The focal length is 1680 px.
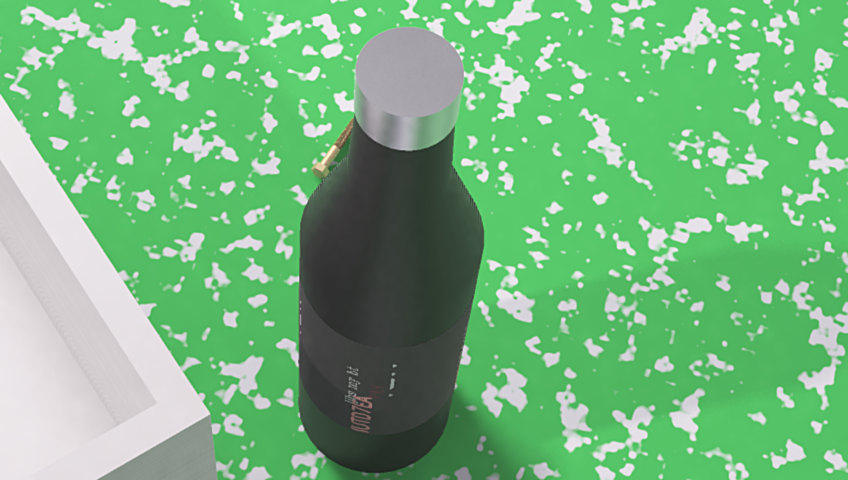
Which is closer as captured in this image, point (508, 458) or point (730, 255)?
point (508, 458)

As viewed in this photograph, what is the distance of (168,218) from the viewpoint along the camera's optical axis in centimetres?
69.8

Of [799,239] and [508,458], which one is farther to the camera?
[799,239]

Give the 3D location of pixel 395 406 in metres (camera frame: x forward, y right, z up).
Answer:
(0.593, -0.010, -0.059)

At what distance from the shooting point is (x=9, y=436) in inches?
25.37

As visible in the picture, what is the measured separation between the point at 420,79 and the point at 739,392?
27.3cm

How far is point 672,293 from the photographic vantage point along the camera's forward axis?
69.7 cm

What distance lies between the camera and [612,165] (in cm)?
72.5

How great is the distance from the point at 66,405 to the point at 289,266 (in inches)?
4.18

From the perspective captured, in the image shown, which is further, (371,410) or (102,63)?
(102,63)

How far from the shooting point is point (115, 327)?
1.775 ft

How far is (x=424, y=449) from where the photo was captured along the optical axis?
64.8cm

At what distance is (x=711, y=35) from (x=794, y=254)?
114 millimetres

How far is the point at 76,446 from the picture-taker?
0.644 m

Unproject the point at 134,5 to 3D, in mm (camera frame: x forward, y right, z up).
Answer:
(748, -129, 104)

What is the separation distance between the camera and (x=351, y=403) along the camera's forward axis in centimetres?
59.5

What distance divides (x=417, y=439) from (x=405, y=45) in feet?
0.687
